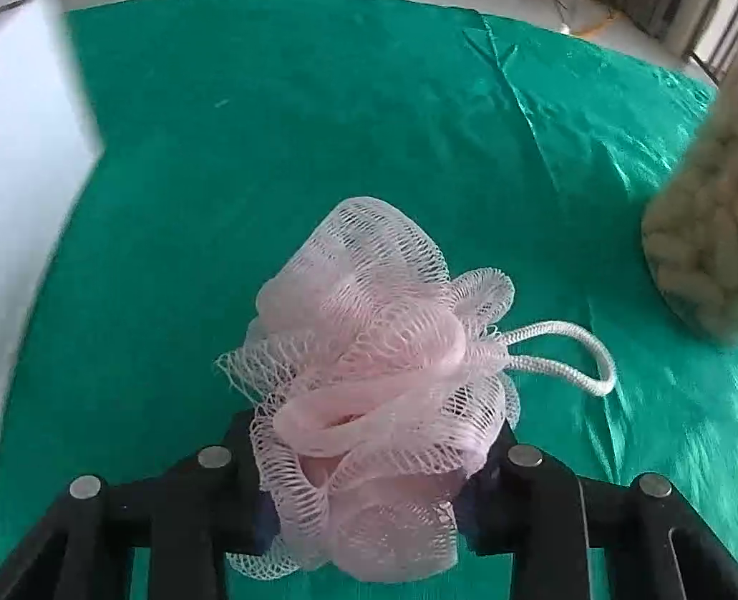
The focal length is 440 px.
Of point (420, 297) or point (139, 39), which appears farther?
point (139, 39)

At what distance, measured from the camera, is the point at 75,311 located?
0.148 m

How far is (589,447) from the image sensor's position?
5.81 inches

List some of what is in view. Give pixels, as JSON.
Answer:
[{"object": "pink mesh bath sponge", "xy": [376, 399]}]

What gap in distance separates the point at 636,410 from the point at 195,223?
202 mm

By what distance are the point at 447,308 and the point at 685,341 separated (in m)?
0.155

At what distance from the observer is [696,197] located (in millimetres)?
161

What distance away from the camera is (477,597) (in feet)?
0.388

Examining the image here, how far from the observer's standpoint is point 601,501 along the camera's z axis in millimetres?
72

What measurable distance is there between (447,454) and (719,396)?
177mm

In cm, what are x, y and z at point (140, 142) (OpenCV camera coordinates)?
(-11.9, -7.9, 19.6)

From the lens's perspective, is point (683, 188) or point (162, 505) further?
point (683, 188)

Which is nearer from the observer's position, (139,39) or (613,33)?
(139,39)

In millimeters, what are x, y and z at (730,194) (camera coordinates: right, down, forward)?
(155, -40, 137)

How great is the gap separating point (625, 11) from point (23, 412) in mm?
2805

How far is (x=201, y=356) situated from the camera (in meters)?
0.148

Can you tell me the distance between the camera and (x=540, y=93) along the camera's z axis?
264 mm

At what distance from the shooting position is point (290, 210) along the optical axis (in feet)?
0.607
